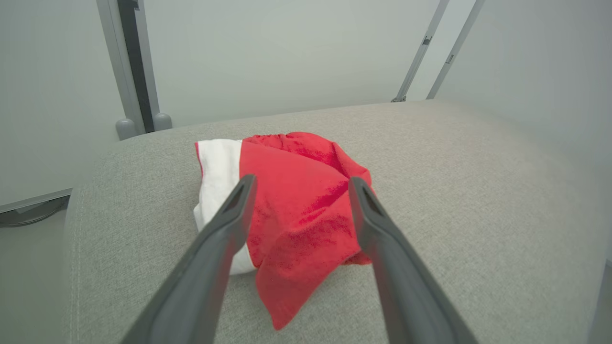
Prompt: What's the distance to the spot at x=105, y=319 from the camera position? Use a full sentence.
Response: Relative to the camera, the spot at x=105, y=319 sits at a depth of 16.2 cm.

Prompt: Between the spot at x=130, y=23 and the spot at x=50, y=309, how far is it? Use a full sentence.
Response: A straight line from the spot at x=50, y=309 to the spot at x=130, y=23 would be 58.7 cm long.

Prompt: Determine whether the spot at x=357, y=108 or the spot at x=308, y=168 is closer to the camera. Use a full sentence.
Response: Comparing how far the spot at x=357, y=108 and the spot at x=308, y=168 are from the camera, the nearer is the spot at x=308, y=168.

